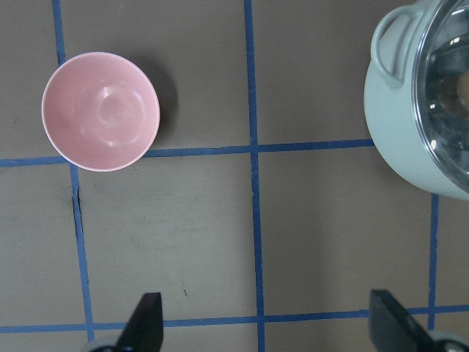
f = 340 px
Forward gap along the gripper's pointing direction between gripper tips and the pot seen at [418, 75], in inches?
About 6.1 in.
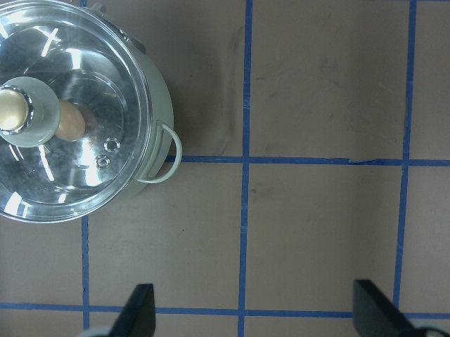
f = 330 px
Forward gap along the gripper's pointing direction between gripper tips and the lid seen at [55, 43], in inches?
About 10.3 in.
